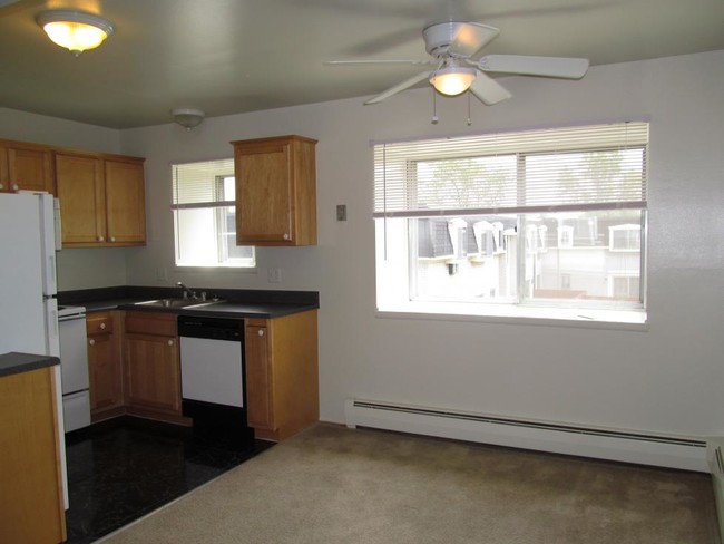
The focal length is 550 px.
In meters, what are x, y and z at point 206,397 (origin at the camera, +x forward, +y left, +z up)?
(4.10, 1.16, -0.94)

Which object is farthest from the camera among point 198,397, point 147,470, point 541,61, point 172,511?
point 198,397

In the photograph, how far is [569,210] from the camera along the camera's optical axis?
3.49 m

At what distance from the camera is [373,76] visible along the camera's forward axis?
3533 millimetres

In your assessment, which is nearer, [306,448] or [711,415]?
[711,415]

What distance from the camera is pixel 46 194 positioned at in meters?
2.85

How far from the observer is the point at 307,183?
13.8ft

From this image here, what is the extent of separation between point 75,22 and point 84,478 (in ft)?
8.42

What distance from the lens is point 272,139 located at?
4.05 m

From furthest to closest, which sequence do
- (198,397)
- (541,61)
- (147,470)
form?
(198,397) → (147,470) → (541,61)

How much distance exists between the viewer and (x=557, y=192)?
11.7 ft

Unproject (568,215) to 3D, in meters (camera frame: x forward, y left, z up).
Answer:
(3.68, -1.39, 0.38)

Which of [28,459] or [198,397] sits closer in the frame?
[28,459]

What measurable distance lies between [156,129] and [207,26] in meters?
2.59

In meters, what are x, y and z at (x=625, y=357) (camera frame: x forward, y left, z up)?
(3.39, -1.63, -0.53)

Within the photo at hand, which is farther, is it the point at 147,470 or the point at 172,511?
the point at 147,470

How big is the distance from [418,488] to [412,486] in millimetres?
41

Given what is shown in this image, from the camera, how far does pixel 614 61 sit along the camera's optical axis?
130 inches

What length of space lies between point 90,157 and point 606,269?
4113 mm

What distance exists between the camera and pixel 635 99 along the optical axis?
10.9ft

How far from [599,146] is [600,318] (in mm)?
1093

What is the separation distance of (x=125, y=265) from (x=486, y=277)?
3.47m

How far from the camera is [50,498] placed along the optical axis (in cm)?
247
